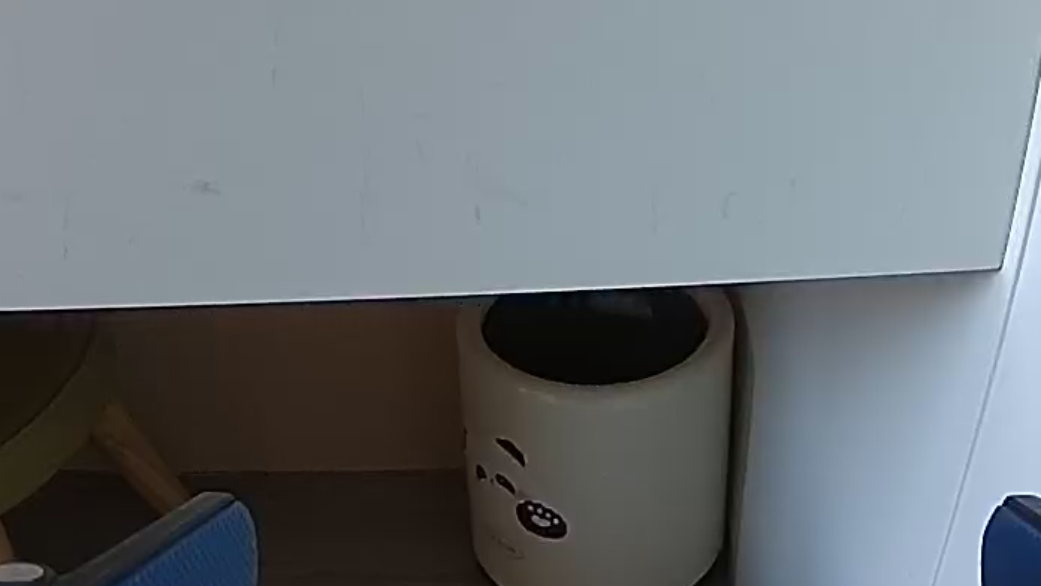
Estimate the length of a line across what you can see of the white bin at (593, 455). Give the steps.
Physical span ≈ 23.2 cm
Opposite edges: (466, 460), (730, 453)
Apparent span = √((730 − 466)² + (460 − 453)²) = 264 px
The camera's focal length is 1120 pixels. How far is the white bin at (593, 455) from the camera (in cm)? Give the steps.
Distance = focal length × physical span ÷ apparent span = 1120 × 23.2 ÷ 264 = 98.4 cm
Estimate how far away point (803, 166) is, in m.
0.38
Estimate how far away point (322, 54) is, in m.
0.35
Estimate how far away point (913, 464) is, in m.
0.53
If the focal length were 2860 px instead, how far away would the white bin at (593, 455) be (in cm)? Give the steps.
Distance = focal length × physical span ÷ apparent span = 2860 × 23.2 ÷ 264 = 251.3 cm
